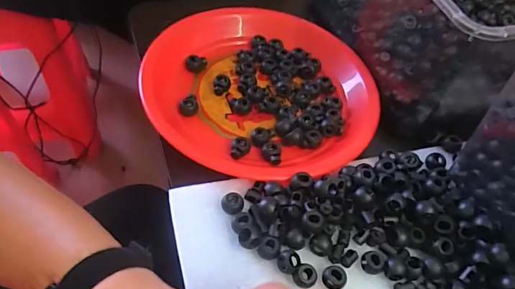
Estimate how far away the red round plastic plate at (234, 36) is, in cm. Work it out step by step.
Endpoints: (139, 93), (378, 93)
Real size ≈ 24.1 cm
Apparent size = 378 − 139 = 239 px
Focal length ≈ 420 px
Distance from the camera = focal length × real size ÷ apparent size = 420 × 24.1 ÷ 239 = 42.4 cm
